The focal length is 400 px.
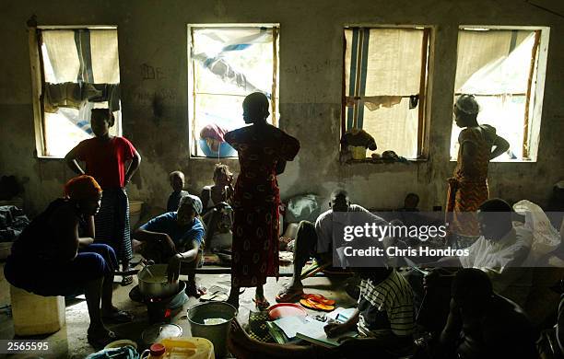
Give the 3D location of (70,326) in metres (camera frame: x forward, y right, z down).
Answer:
(3.34, -1.75, 1.22)

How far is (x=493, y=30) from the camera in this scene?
591cm

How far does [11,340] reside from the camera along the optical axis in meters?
3.15

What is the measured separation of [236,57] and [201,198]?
2148 mm

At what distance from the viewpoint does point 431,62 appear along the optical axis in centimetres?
585

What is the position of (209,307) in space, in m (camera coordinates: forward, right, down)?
(3.17, -0.57, 1.01)

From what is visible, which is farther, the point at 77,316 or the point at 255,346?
the point at 77,316

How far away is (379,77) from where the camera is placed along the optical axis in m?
5.96

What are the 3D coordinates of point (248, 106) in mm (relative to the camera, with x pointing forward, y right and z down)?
(3176, -265, -577)

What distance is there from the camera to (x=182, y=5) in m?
5.62

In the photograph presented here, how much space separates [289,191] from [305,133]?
89 centimetres

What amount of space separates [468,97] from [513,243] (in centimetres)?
157

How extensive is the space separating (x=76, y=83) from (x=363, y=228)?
4670 millimetres

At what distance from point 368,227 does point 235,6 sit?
3.64 metres

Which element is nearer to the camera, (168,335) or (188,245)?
(168,335)

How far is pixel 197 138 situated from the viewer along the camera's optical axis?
20.0 feet

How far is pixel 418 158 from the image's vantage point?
6.11 metres

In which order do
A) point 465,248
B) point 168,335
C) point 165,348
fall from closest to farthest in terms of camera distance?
point 165,348
point 168,335
point 465,248

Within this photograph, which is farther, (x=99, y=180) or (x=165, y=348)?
(x=99, y=180)

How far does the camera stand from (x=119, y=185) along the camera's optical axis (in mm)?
4008

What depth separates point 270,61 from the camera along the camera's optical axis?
5.93 m

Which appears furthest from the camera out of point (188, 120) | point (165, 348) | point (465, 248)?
point (188, 120)

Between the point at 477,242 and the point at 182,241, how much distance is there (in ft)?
8.56
